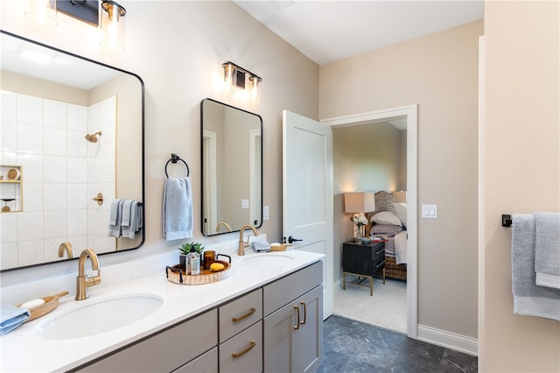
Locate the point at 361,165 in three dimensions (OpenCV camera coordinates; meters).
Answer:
(1.29, -0.34, 4.54)

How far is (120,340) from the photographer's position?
2.93 feet

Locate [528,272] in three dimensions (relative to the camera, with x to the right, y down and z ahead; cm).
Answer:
(95, 33, 110)

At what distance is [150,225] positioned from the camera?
1.60 m

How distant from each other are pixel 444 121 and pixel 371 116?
2.09 feet

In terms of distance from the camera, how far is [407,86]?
268 cm

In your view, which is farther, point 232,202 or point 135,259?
point 232,202

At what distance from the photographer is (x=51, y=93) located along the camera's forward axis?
1240mm

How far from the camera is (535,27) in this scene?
1193 millimetres

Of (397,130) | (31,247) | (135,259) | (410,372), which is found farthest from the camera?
(397,130)

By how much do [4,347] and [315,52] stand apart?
2.98 m

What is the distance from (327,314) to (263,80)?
2354 millimetres

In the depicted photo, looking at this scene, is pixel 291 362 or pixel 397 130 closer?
pixel 291 362

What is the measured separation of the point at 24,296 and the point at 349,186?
3587mm

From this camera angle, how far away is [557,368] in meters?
1.14

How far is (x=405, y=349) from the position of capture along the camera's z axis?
239 cm

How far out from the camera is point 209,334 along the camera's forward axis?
3.86 ft

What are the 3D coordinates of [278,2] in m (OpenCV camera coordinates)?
(-0.01, -1.33, 2.09)

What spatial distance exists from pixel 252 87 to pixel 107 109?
3.64ft

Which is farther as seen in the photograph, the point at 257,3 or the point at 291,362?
the point at 257,3

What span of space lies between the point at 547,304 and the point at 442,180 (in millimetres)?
1554

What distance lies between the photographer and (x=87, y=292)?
4.15 ft

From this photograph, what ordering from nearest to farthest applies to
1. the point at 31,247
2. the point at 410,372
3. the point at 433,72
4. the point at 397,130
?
1. the point at 31,247
2. the point at 410,372
3. the point at 433,72
4. the point at 397,130
